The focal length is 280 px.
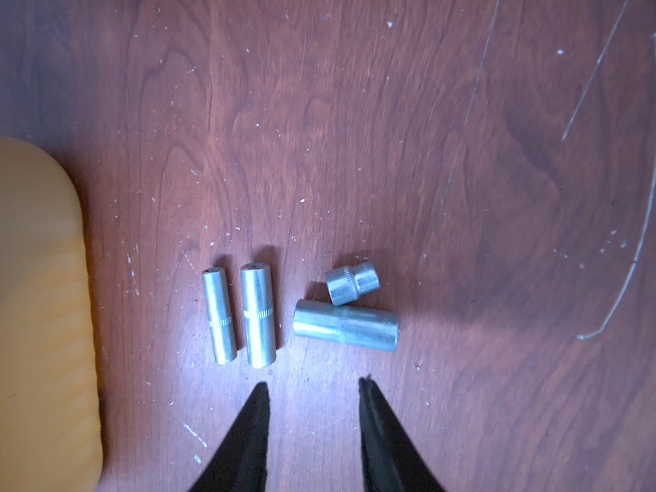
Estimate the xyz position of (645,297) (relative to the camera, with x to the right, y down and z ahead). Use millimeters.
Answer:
(128, 19, 114)

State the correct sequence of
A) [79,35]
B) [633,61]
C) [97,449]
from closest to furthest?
[633,61], [79,35], [97,449]

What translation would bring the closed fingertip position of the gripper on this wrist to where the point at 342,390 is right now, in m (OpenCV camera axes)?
(0.009, 0.020, 0.048)

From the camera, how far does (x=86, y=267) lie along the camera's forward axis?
164 mm

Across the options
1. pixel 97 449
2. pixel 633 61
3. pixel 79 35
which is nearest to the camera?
pixel 633 61

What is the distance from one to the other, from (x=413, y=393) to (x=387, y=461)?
7.9 cm

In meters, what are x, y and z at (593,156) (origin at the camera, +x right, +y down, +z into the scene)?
(0.105, -0.033, 0.111)

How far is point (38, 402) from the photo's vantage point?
13.1 centimetres

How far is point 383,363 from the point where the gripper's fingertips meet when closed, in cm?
5.1

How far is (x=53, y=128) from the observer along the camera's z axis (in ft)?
0.512

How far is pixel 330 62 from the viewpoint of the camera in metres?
0.124

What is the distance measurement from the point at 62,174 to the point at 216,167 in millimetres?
91

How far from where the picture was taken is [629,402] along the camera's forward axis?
121 mm

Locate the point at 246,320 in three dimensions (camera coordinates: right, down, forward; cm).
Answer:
(-4.1, 3.5, 13.7)

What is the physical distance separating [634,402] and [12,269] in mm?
276

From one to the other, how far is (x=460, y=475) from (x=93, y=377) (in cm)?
21.4

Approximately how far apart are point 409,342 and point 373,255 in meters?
0.043

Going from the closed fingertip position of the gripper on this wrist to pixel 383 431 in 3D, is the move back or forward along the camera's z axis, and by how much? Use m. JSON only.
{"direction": "back", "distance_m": 0.024}

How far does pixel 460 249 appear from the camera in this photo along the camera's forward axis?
0.125 m

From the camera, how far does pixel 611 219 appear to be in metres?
0.113

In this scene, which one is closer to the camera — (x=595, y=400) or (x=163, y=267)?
(x=595, y=400)

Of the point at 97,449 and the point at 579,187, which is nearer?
the point at 579,187

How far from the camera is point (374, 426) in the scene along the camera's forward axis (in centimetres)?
7.8

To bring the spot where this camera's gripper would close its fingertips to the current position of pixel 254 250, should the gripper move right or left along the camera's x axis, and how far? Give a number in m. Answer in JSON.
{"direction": "left", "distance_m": 0.037}

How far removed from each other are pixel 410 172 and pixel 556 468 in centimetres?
14.2

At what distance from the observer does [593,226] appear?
114 millimetres
